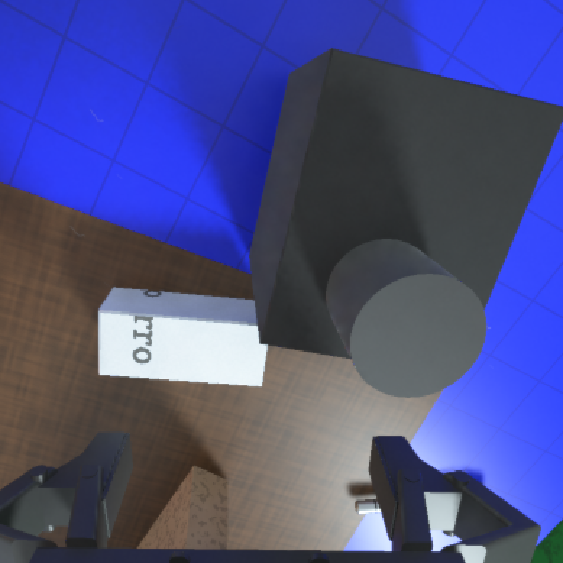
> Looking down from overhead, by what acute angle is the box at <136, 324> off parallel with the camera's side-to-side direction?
8°.
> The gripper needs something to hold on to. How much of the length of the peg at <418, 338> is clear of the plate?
2.5 centimetres.
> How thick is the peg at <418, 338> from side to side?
2.7 centimetres.
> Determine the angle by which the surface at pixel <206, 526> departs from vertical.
0°.
